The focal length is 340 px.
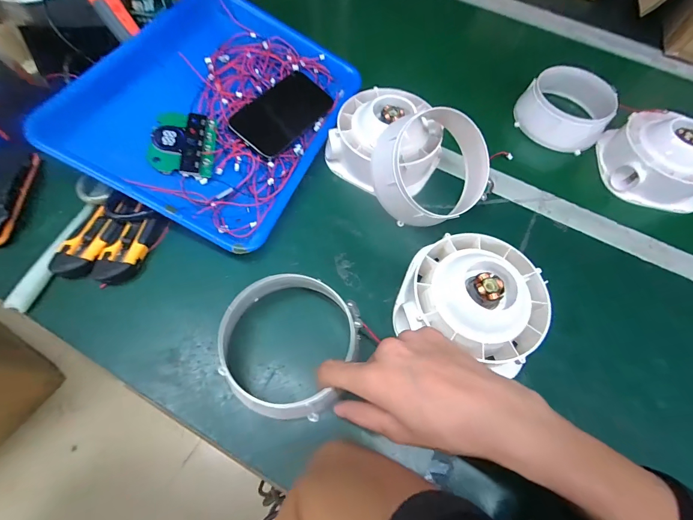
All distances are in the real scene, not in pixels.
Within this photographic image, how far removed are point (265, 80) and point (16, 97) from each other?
0.962 ft

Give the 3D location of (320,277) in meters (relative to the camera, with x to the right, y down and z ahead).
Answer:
(-0.028, 0.018, 0.363)

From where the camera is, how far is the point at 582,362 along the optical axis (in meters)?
0.34

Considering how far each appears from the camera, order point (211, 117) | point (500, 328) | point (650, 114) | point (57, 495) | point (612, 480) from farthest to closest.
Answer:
point (57, 495) > point (650, 114) > point (211, 117) > point (500, 328) > point (612, 480)

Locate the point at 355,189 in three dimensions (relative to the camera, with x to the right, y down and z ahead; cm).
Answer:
(1.1, -8.8, 42.4)

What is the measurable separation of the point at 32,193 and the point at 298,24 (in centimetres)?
66.0

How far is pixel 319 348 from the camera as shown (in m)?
0.34

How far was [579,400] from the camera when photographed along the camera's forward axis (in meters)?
0.33

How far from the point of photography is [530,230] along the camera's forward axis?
416 mm

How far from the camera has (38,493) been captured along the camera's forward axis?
858mm

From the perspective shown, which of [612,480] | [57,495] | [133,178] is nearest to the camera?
[612,480]

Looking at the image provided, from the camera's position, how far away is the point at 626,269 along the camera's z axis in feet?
1.29

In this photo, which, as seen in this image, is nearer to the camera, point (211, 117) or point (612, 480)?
point (612, 480)

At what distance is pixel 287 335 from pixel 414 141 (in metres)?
0.27

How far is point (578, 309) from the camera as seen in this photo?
0.36 meters

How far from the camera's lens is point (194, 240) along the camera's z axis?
37.4cm

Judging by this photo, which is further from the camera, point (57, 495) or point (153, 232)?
point (57, 495)

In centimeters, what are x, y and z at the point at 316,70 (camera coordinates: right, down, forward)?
(-4.4, -27.7, 49.7)

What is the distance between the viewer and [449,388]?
0.705 feet

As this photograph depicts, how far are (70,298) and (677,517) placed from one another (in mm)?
511

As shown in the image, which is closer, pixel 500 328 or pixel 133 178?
pixel 500 328

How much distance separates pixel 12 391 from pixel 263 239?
0.93m

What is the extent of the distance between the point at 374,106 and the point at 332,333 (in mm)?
264
